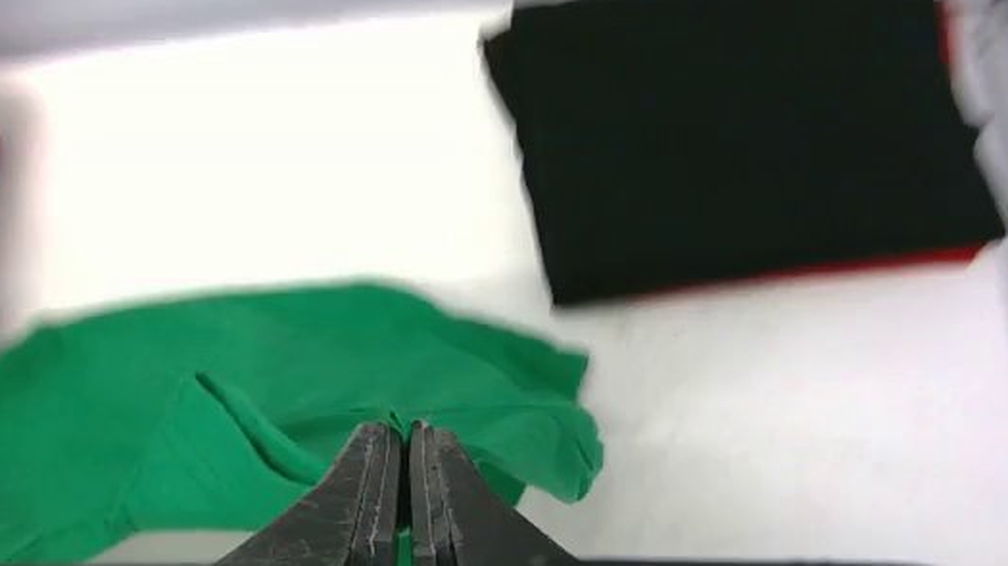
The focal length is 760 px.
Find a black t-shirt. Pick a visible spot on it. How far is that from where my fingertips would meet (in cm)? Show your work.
Where the fingertips would meet: at (392, 432), depth ≈ 14.9 cm
Black t-shirt: at (738, 110), depth ≈ 48.6 cm
Forward = object depth - fingertip depth = 48.6 - 14.9 = 33.7 cm
Right of the fingertips ≈ 21.7 cm
Down from the fingertips ≈ -16.6 cm
Total distance = √(forward² + right² + down²) = √(33.7² + 21.7² + (-16.6)²) = 43.4 cm
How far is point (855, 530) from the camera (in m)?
0.444
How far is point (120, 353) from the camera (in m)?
0.529
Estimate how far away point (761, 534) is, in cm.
45.3
